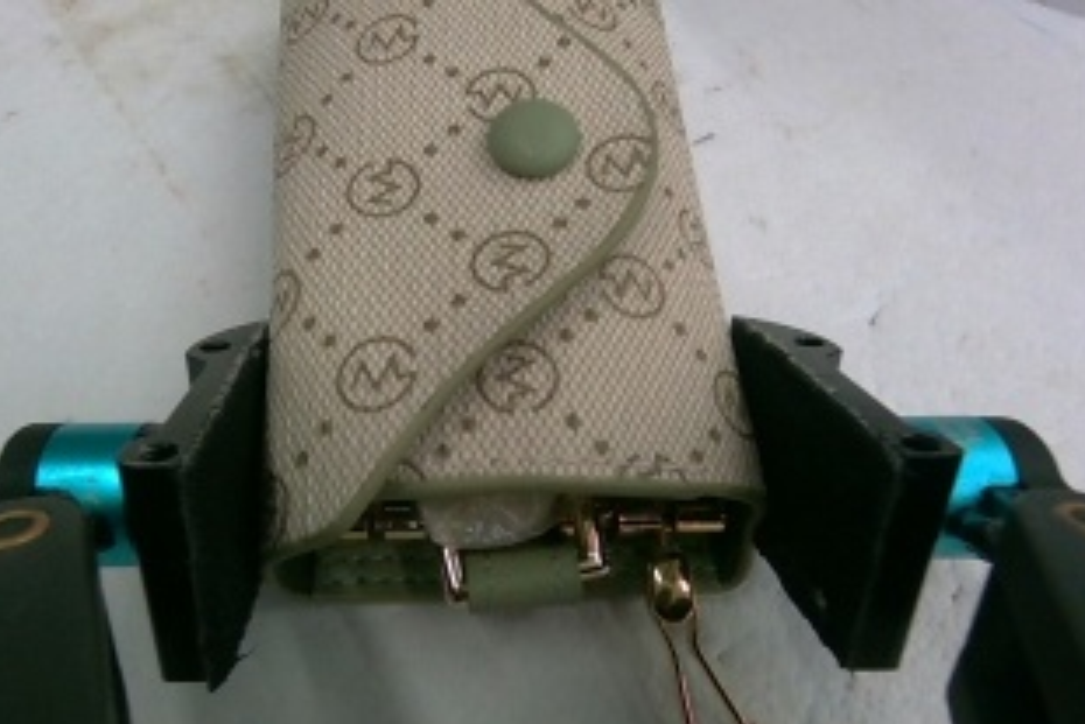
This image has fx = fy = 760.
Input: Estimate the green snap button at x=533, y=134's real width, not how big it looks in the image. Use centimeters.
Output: roughly 1.1 cm
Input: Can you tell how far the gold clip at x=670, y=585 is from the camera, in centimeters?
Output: It's about 8.3 cm away.
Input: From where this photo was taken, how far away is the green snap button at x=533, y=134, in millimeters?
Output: The camera is 88 mm from the green snap button at x=533, y=134.
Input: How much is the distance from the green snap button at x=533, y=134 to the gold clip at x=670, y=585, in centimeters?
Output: My estimate is 5.4 cm.
